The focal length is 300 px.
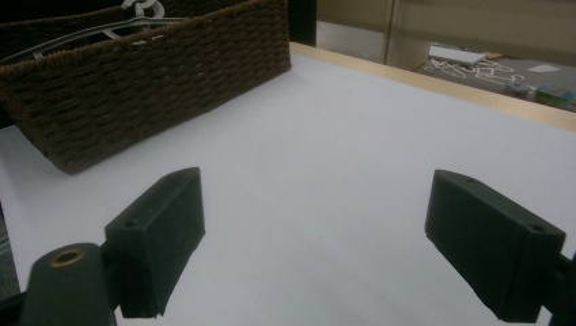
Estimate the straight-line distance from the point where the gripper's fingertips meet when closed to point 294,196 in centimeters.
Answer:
17.4

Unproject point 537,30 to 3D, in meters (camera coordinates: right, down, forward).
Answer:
(1.044, -0.554, 1.228)

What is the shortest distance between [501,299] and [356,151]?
10.50 inches

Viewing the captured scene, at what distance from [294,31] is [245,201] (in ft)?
4.072

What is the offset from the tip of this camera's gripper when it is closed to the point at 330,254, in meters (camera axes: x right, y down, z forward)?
(0.025, 0.066, 0.120)

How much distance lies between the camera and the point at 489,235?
0.074 meters

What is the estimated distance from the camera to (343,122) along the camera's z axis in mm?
379

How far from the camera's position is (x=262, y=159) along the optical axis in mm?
333

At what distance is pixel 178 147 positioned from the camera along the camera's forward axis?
0.363 meters

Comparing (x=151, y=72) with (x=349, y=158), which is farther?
(x=151, y=72)

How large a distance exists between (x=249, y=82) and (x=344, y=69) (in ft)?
0.552

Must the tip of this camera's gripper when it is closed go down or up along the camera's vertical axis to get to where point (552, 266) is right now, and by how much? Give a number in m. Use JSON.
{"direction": "down", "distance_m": 0.017}

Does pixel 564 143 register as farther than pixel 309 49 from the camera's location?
No

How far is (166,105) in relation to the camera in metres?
0.378

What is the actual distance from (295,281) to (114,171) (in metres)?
0.245

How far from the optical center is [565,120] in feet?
1.251

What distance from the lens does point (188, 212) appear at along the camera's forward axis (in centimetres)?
8.7

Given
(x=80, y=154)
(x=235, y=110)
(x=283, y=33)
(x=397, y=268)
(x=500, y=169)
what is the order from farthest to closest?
1. (x=283, y=33)
2. (x=235, y=110)
3. (x=80, y=154)
4. (x=500, y=169)
5. (x=397, y=268)

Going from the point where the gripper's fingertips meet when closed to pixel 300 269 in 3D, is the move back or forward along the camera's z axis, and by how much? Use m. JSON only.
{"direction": "forward", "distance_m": 0.112}

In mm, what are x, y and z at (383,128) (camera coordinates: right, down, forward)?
(118, -43, 363)

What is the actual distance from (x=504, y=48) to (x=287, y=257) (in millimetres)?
1606

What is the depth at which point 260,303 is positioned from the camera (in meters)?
0.206

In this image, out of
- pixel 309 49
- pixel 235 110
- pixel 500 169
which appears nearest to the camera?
pixel 500 169

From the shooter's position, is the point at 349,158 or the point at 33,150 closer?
the point at 349,158

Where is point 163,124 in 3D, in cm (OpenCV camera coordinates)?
(-16.2, -5.1, 38.5)

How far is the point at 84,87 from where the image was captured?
12.13 inches

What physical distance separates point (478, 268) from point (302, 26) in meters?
1.451
